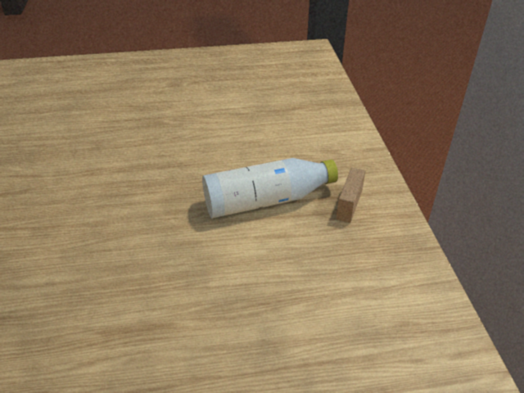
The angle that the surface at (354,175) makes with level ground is 0°.
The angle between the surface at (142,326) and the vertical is 90°.
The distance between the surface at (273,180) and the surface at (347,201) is 3.6 inches.
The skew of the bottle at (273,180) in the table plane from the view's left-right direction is 18°.
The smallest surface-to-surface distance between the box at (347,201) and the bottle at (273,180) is 0.5 inches.
